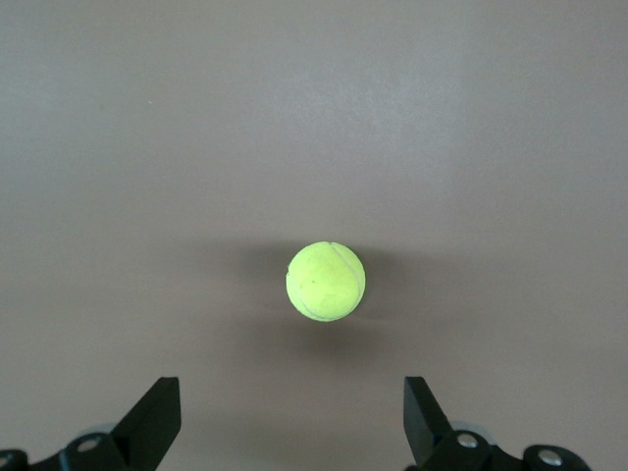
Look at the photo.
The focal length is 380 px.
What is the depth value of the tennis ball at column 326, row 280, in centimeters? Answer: approx. 29.7 cm
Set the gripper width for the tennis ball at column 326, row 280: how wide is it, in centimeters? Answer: approx. 6.3 cm
